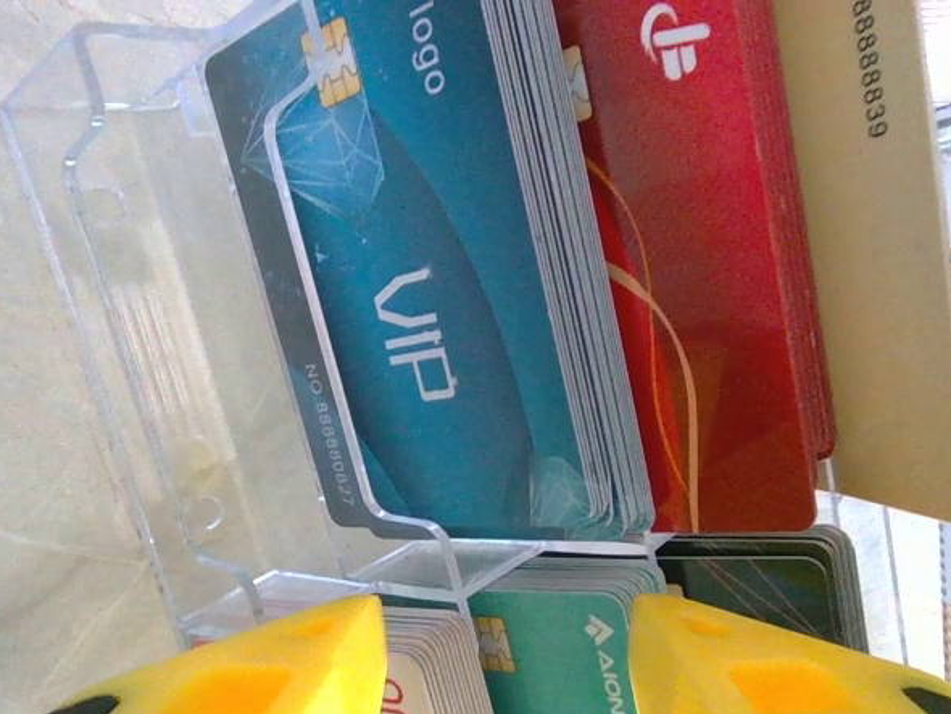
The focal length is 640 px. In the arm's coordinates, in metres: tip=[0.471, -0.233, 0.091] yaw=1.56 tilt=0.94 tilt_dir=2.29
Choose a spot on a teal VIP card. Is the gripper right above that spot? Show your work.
Teal VIP card: pixel (415, 307)
Spot straight below the gripper: (432, 610)
Offset right in the picture ≈ -0.010 m
Offset up in the picture ≈ 0.049 m
Picture right, in the arm's axes = (cos(yaw), sin(yaw)) = (cos(1.56), sin(1.56)) = (0.011, 1.000)
Picture up, in the arm's axes = (-sin(yaw), cos(yaw)) = (-1.000, 0.011)
Move = offset right × picture right + offset up × picture up = -0.010 × (0.011, 1.000) + 0.049 × (-1.000, 0.011) = (-0.049, -0.009) m
Goal = tip + move = (0.471, -0.233) + (-0.049, -0.009) = (0.422, -0.242) m
Distance to move = √((-0.049)² + (-0.009)²) = 0.050 m
Lined up (within 0.02 m)? 0.050 ≥ 0.02, so no
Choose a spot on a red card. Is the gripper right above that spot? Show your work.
Red card: pixel (705, 276)
Spot straight below the gripper: (432, 610)
Offset right in the picture ≈ 0.016 m
Offset up in the picture ≈ 0.052 m
Picture right, in the arm's axes = (cos(yaw), sin(yaw)) = (cos(1.56), sin(1.56)) = (0.011, 1.000)
Picture up, in the arm's axes = (-sin(yaw), cos(yaw)) = (-1.000, 0.011)
Move = offset right × picture right + offset up × picture up = 0.016 × (0.011, 1.000) + 0.052 × (-1.000, 0.011) = (-0.052, 0.017) m
Goal = tip + move = (0.471, -0.233) + (-0.052, 0.017) = (0.419, -0.216) m
Distance to move = √((-0.052)² + 0.017²) = 0.055 m
Lined up (within 0.02 m)? 0.055 ≥ 0.02, so no
